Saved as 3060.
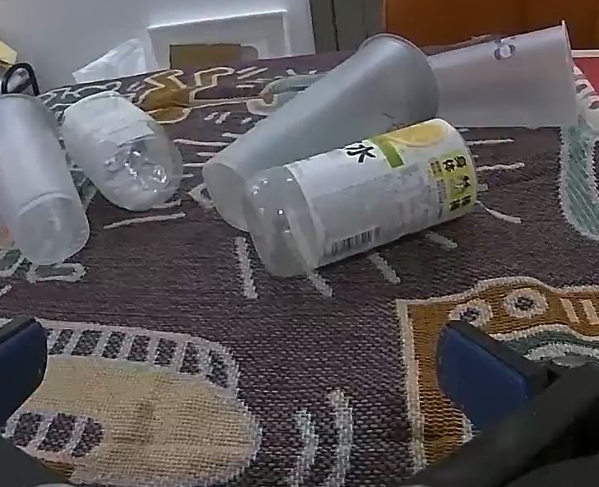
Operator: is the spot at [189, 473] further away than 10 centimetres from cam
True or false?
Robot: true
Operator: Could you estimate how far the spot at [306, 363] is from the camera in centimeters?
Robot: 29.1 centimetres
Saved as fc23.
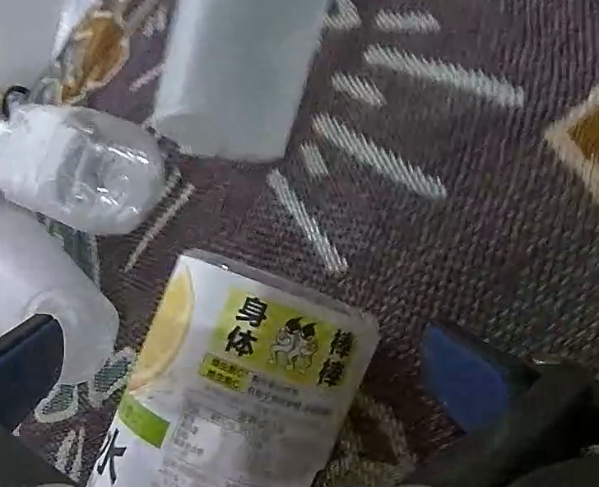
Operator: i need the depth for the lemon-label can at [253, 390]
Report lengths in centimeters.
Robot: 14.3 centimetres
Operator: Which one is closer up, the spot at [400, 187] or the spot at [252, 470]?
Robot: the spot at [252, 470]
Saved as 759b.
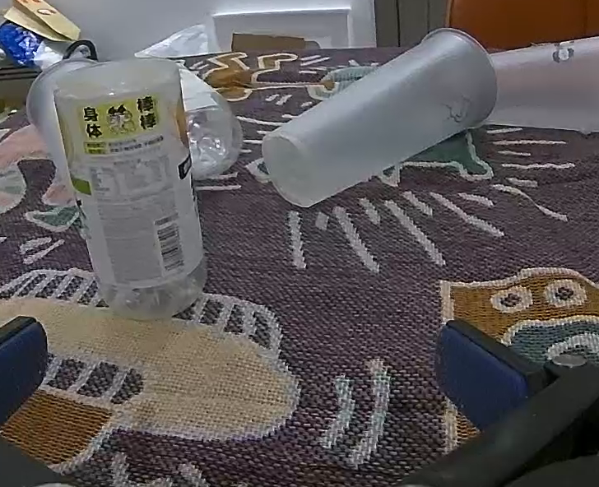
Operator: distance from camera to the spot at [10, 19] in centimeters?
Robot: 187.1 centimetres
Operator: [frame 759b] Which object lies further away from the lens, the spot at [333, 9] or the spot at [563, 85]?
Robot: the spot at [333, 9]
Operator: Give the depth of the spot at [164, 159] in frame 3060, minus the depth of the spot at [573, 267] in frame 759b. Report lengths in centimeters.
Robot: 10.7 centimetres
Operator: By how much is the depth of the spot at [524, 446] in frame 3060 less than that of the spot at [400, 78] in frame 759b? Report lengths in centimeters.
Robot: 35.1 centimetres
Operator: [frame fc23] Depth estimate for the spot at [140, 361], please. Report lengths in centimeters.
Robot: 15.6 centimetres
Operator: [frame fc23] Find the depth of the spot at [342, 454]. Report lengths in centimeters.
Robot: 17.6 centimetres
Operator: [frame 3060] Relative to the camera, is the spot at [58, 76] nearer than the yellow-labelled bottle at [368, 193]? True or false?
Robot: false
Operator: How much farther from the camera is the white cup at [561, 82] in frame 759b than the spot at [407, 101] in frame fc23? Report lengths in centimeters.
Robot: 22.5 centimetres
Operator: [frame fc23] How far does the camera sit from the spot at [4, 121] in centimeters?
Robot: 169.3 centimetres
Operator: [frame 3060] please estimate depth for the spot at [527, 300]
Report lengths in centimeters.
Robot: 29.4 centimetres
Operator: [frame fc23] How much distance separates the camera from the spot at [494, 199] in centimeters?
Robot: 16.9 centimetres
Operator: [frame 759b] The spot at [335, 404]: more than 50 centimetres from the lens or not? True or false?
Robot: false
